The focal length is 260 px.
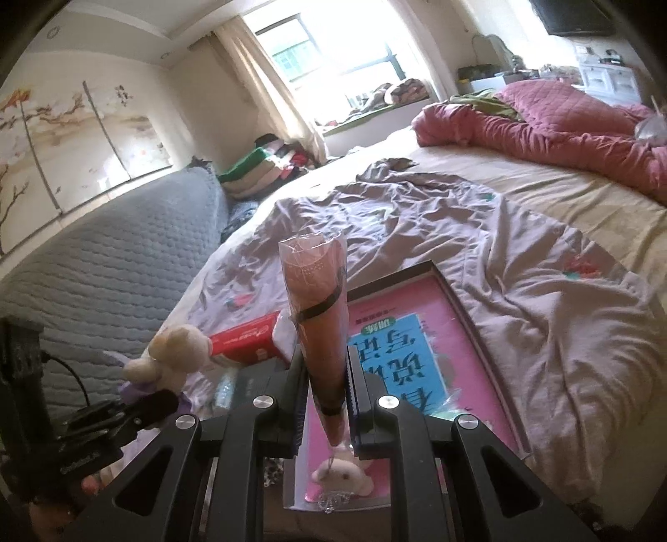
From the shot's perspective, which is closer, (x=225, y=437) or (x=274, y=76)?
(x=225, y=437)

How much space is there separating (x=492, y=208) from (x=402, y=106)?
8.910 ft

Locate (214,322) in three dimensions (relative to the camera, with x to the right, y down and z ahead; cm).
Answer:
(-28.8, 9.3, 60.3)

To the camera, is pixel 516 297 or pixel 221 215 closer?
pixel 516 297

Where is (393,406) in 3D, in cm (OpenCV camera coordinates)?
(2.0, 3.8, 7.3)

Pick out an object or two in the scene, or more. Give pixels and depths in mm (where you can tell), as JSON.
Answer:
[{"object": "small pink plush", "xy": [344, 472], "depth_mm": 177}, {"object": "plush bear", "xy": [173, 354], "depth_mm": 146}, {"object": "pink book tray", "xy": [466, 308]}]

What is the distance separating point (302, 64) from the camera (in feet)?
8.17

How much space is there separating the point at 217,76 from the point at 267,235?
2.69 meters

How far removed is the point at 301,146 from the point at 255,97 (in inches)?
30.63

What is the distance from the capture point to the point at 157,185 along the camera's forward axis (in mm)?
1146

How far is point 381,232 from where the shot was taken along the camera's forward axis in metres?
0.58

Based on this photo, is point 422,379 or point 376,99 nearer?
point 422,379

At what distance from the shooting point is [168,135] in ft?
5.28

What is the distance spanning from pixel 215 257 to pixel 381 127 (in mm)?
2399

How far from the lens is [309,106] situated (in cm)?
285.5

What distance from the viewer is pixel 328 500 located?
0.535 ft

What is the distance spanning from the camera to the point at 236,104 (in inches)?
85.45

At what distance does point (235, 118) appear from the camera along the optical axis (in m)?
2.25
